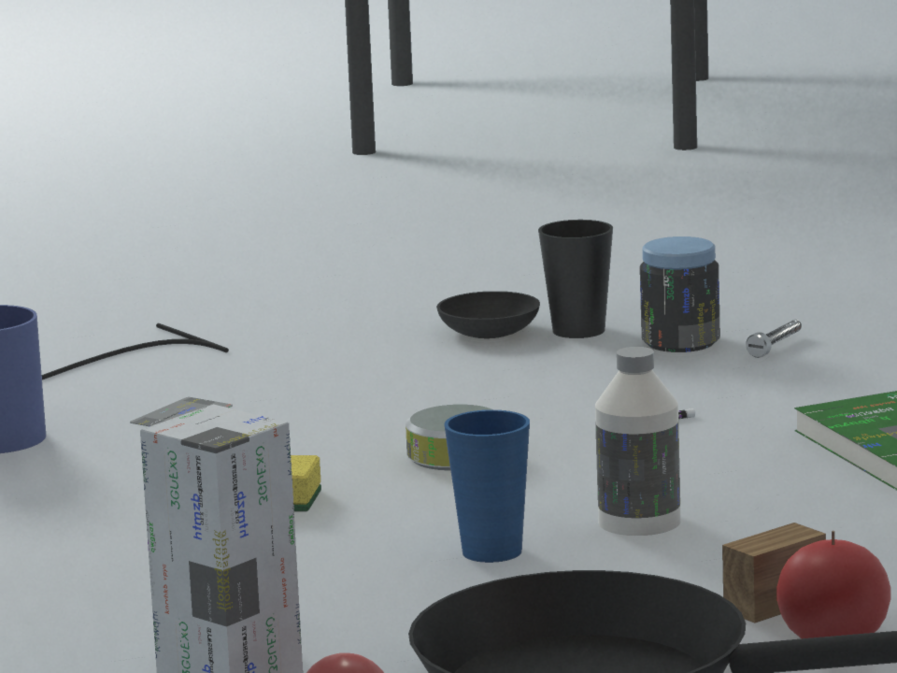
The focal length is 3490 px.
Q: The jar seen at [679, 294] is how far from the camera? Tell me briefly.
A: 326cm or so.
Q: Tell me: the surface at [628, 414] or the cup seen at [576, 275], which is nearer the camera? Tell me briefly.
A: The surface at [628, 414].
Q: How far apart, point to point, are the jar seen at [679, 294] and the surface at [35, 388]? Tell me briefly.
A: Roughly 61cm.
